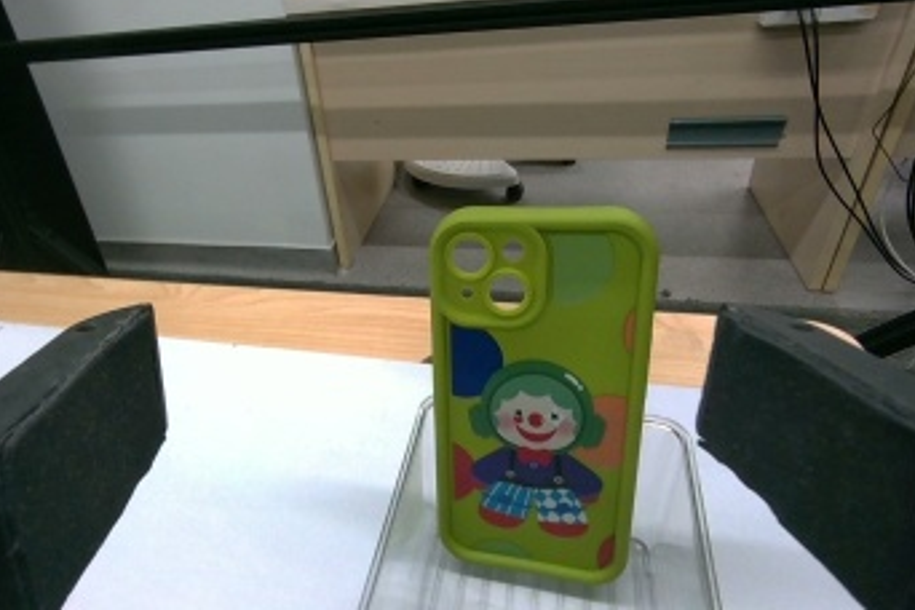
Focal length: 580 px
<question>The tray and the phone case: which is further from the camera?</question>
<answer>The tray.</answer>
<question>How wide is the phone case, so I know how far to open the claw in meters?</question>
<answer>0.074 meters.</answer>
